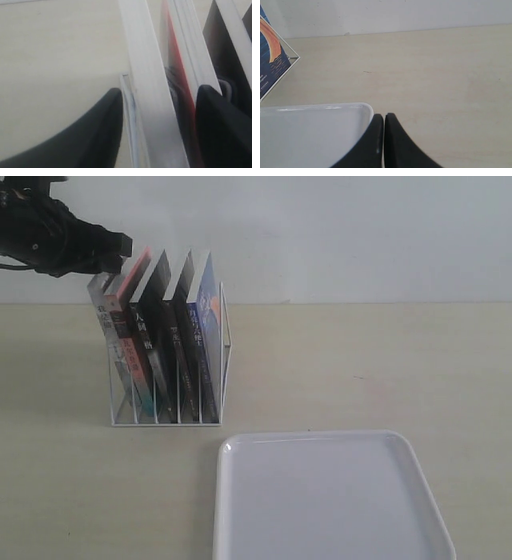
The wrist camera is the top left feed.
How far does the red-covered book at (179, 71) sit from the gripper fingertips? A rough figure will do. Approx. 4 cm.
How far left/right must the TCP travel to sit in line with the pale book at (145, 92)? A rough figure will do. 1 cm to the left.
